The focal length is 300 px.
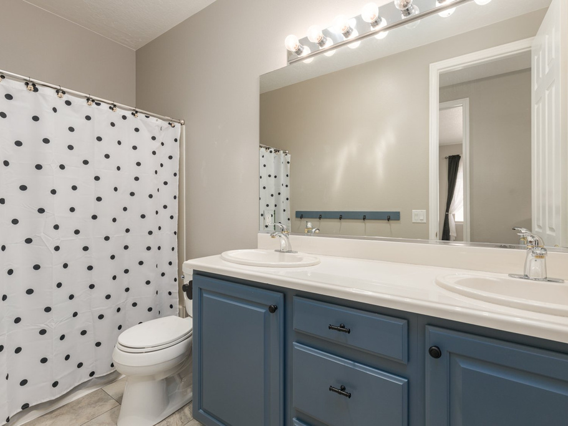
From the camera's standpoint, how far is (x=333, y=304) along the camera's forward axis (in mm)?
1043

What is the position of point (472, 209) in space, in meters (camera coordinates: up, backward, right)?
(0.02, -1.27, 0.81)

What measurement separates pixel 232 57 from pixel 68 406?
2.40m

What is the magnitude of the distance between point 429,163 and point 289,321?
941 millimetres

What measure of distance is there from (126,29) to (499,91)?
8.86 ft

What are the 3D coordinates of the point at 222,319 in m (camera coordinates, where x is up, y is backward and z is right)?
(-0.50, -1.40, -0.28)

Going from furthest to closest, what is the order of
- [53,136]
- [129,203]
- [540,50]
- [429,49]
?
[129,203]
[53,136]
[429,49]
[540,50]

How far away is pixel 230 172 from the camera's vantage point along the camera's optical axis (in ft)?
6.87

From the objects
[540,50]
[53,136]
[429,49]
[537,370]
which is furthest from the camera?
[53,136]

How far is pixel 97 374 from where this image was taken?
190cm

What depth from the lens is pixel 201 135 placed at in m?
2.27

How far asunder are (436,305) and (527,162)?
77 cm

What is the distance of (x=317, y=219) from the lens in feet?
5.68

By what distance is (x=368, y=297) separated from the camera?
94 centimetres

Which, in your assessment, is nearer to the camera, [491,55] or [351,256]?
[491,55]

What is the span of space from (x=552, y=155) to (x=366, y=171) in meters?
0.72

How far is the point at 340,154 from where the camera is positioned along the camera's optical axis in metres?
1.62

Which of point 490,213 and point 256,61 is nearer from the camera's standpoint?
point 490,213

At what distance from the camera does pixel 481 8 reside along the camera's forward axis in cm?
125

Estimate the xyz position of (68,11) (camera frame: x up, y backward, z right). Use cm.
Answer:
(149, -224, -160)

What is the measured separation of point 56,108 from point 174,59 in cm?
110

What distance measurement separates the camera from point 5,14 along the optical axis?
80.5 inches
